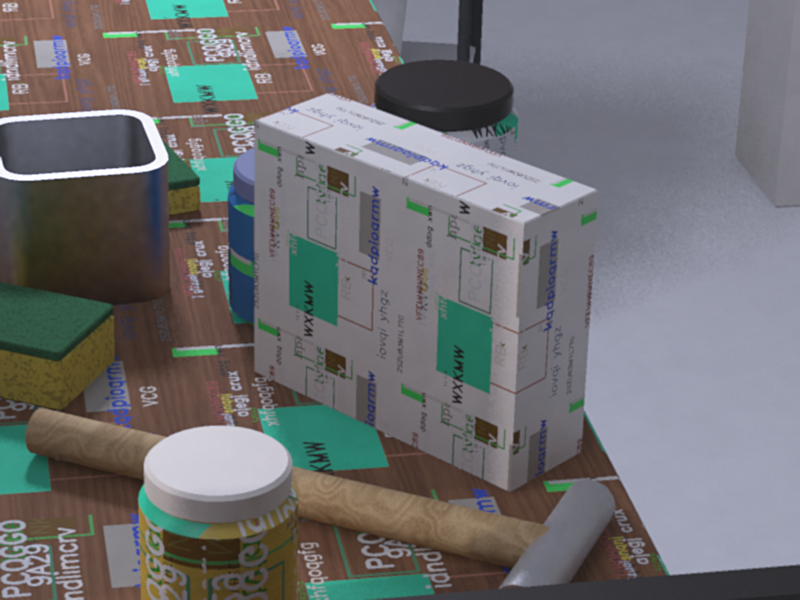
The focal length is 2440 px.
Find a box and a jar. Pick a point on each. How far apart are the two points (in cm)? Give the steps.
Box: pixel (423, 286), depth ~ 129.7 cm
Jar: pixel (218, 518), depth ~ 109.9 cm
Offset in the image plane ~ 14.2 cm
Depth offset = 129.7 - 109.9 = 19.8 cm
Total distance = sqrt(offset in the image plane**2 + depth offset**2) = sqrt(14.2**2 + 19.8**2) = 24.4 cm
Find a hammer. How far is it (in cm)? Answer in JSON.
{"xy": [374, 505], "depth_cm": 124.5}
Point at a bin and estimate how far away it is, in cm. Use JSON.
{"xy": [85, 211], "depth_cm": 146.1}
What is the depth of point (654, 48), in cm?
429.0
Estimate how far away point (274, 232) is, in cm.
136.6
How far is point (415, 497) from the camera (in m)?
1.246
